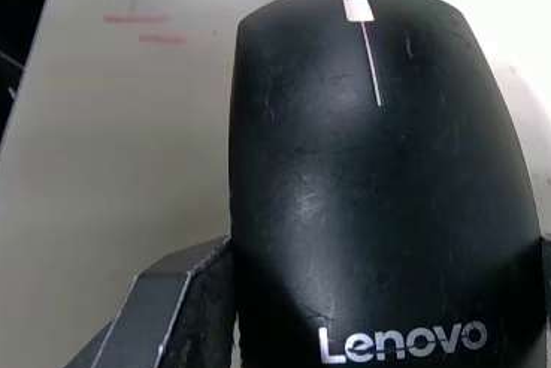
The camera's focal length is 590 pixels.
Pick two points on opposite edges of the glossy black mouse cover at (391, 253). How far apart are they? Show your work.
True size ≈ 5.1 cm
Endpoints: (237, 264), (538, 243)
Size in the image = √((538 - 237)² + (264 - 243)²) = 302 px
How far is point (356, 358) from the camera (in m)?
0.084
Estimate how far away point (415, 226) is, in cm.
9.0
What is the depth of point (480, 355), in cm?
8.6
